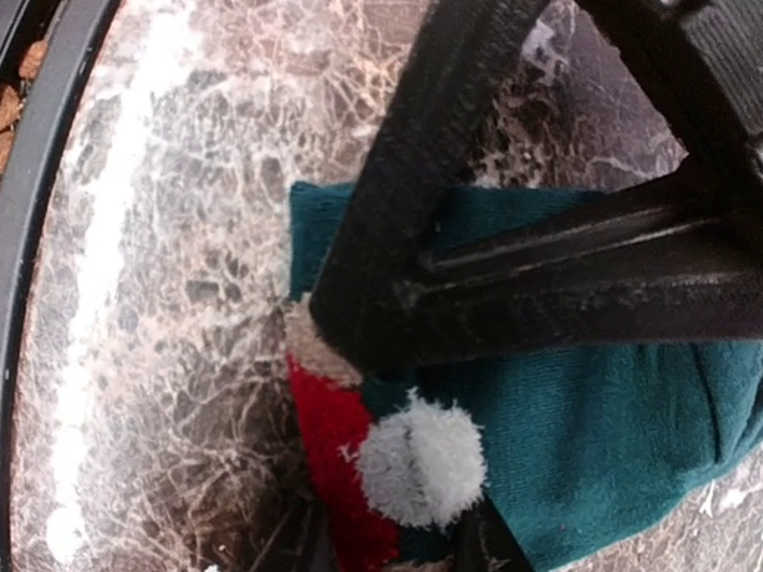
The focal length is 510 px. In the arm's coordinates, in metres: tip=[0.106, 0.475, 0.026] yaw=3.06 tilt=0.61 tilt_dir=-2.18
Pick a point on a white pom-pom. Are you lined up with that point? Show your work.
White pom-pom: pixel (422, 466)
Spot straight below the gripper: (392, 523)
Error right in the picture ≈ 0.004 m
Error up in the picture ≈ 0.011 m
Picture right, in the arm's axes = (cos(yaw), sin(yaw)) = (cos(3.06), sin(3.06)) = (-0.997, 0.082)
Picture up, in the arm's axes = (-sin(yaw), cos(yaw)) = (-0.082, -0.997)
Move = error right · picture right + error up · picture up = 0.004 · (-0.997, 0.082) + 0.011 · (-0.082, -0.997) = (-0.005, -0.011) m
Goal = tip + move = (0.106, 0.475) + (-0.005, -0.011) = (0.101, 0.464) m
Length of the move = √((-0.005)² + (-0.011)²) = 0.012 m
Lined up (within 0.02 m)? 0.012 < 0.02, so yes
